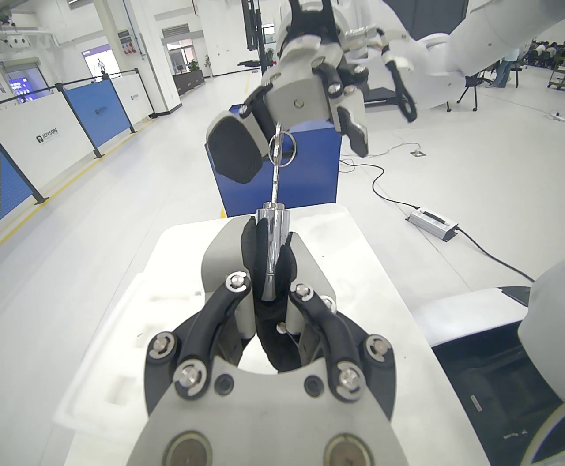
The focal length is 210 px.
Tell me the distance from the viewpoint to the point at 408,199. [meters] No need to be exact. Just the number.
1.7
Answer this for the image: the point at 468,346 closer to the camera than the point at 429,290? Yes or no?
yes
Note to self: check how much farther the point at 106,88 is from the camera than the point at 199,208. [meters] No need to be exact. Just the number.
1.9
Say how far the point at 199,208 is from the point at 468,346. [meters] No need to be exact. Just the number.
1.9
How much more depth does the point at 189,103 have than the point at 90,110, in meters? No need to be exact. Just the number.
2.5
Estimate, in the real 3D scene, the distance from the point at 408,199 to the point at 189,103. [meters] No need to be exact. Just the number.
6.5
